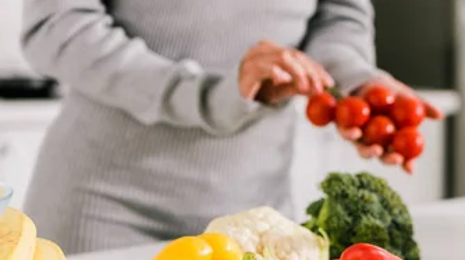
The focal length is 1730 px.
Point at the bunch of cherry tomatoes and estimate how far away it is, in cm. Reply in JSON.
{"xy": [375, 118], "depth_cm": 177.1}
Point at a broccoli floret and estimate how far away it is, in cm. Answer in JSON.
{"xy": [364, 216], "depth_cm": 160.5}
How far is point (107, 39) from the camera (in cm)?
190.0
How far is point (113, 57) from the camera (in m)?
1.887
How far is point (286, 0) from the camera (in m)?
2.064
